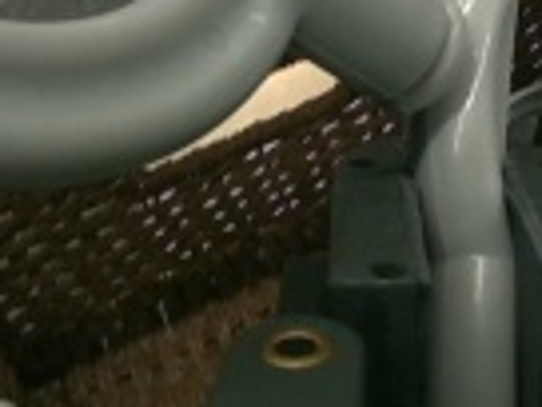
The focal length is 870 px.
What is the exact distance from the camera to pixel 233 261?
0.370 metres

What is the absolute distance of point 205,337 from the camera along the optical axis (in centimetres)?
35.7

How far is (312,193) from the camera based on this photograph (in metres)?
0.362

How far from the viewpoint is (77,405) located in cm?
35.5

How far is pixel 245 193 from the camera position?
1.145 feet

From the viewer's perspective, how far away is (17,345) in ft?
1.168

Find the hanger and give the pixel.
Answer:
[472, 333]

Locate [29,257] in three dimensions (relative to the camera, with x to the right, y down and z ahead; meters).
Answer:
(-0.088, 0.019, 0.334)

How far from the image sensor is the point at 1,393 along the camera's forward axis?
0.337 metres

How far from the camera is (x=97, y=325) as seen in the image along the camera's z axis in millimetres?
367
